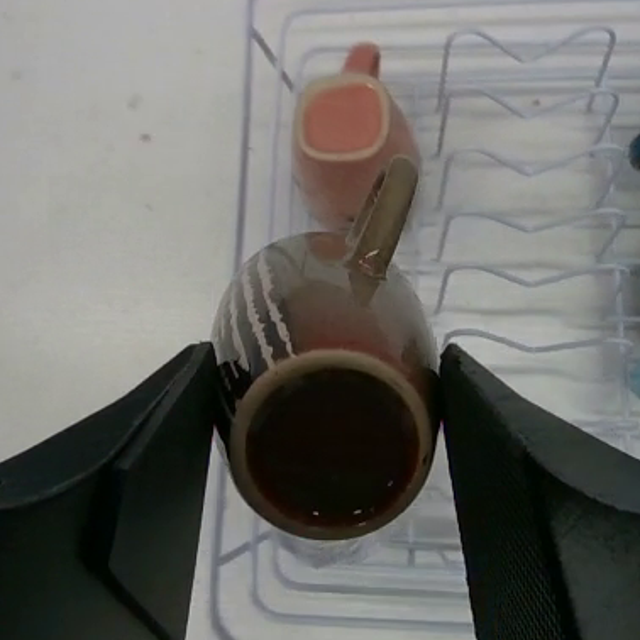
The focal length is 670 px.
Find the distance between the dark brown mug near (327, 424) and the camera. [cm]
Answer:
12.7 cm
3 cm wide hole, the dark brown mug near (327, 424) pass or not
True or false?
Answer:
false
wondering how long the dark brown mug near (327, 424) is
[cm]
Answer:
7.1 cm
